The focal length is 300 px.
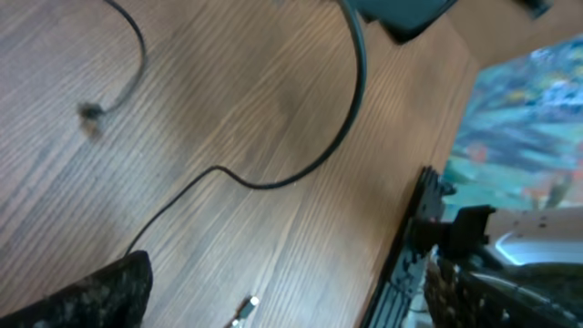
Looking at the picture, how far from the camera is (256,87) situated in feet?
1.43

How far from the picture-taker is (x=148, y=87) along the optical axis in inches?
14.15

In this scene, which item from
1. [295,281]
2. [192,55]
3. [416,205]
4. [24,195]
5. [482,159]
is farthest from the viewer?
[482,159]

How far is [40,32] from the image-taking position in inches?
12.26

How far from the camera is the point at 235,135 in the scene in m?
0.41

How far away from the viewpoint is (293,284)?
1.396ft

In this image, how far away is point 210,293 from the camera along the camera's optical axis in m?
0.37

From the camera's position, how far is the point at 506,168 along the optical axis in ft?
3.47

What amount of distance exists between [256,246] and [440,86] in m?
0.57

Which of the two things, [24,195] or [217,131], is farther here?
[217,131]

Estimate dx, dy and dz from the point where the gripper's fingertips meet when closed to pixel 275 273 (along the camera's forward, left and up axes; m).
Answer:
(0.318, 0.023, -0.119)

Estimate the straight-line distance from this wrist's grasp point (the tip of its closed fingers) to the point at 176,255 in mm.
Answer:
300

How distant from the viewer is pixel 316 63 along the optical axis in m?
0.50

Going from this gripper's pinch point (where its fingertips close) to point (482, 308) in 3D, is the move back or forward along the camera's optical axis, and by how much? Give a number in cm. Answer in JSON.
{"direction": "back", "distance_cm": 2.7}

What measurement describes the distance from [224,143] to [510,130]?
0.95 metres

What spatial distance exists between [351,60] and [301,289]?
401 millimetres

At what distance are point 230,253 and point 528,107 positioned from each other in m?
0.93

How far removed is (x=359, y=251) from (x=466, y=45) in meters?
0.64

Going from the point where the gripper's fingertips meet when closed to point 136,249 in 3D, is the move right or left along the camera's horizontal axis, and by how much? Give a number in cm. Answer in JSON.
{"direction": "left", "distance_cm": 17.5}

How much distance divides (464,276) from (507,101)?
1.00 m

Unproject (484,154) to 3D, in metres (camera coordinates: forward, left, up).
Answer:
(1.070, -0.697, 0.038)

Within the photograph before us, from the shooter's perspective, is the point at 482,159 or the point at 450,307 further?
the point at 482,159

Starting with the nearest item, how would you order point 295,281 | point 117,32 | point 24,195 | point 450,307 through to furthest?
point 450,307
point 24,195
point 117,32
point 295,281

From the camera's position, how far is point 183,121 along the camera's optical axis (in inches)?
14.79

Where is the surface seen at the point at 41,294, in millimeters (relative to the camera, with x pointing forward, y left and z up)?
(285, 245, -126)

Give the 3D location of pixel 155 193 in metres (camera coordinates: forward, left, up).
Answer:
(0.348, 0.162, -0.034)

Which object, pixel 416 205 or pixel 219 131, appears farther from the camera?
pixel 416 205
